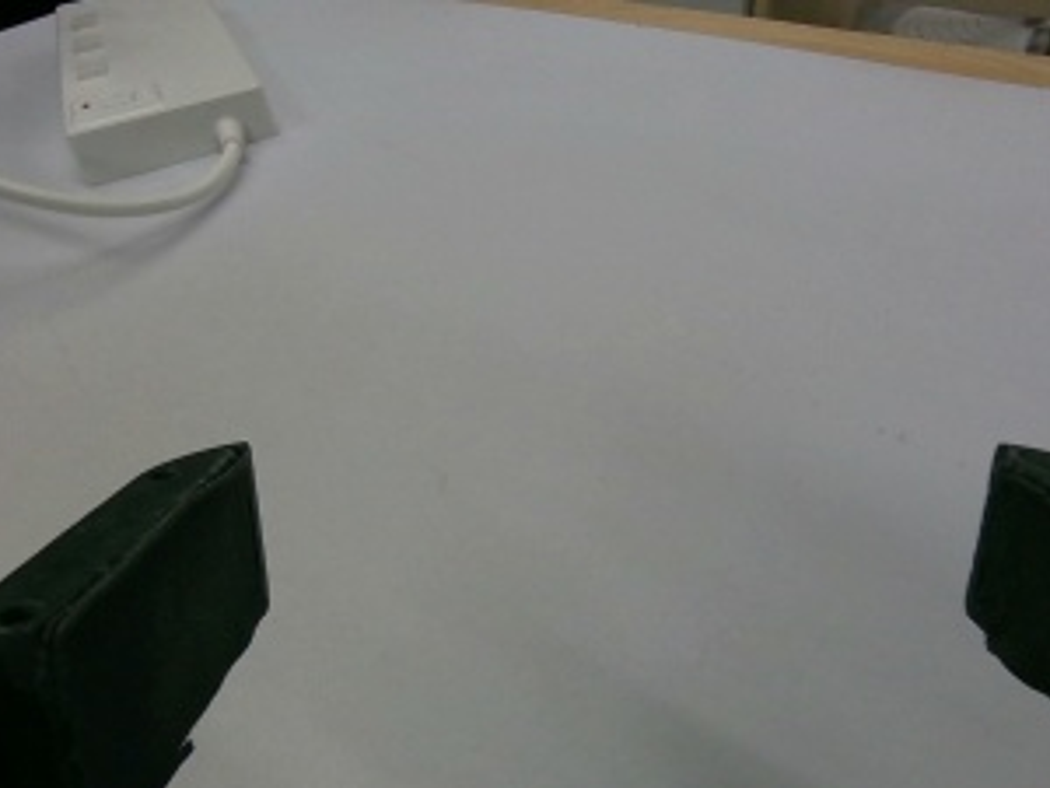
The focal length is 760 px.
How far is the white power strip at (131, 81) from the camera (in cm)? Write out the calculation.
Physical span: about 8.0 cm
Edges: (66, 98), (239, 54)
Span in pixels = sqrt((239 - 66)^2 + (98 - 54)^2) = 179 px
Distance = focal length * physical span / span in pixels = 760 * 8.0 / 179 = 34.0 cm
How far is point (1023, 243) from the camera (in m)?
0.248
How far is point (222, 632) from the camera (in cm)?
8.0
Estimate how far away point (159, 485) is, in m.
0.078
